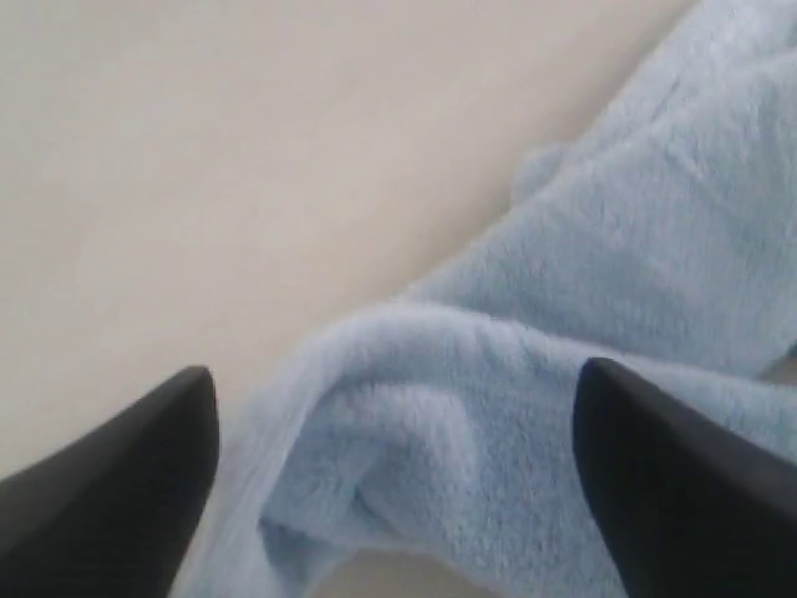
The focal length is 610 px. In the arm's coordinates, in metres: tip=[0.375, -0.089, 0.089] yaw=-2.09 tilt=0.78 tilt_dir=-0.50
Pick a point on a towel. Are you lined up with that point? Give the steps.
Towel: pixel (638, 293)
Spot straight below the gripper: (405, 485)
Gap right in the picture ≈ 0.073 m
Gap up in the picture ≈ 0.052 m
Picture right, in the arm's axes = (cos(yaw), sin(yaw)) = (cos(-2.09), sin(-2.09)) = (-0.496, -0.868)
Picture up, in the arm's axes = (-sin(yaw), cos(yaw)) = (0.868, -0.496)
Move = gap right × picture right + gap up × picture up = 0.073 × (-0.496, -0.868) + 0.052 × (0.868, -0.496) = (0.009, -0.089) m
New position = tip + move = (0.375, -0.089) + (0.009, -0.089) = (0.384, -0.178) m
Length of the move = √(0.009² + (-0.089)²) = 0.089 m
Lined up (within 0.02 m)? 0.089 ≥ 0.02, so no
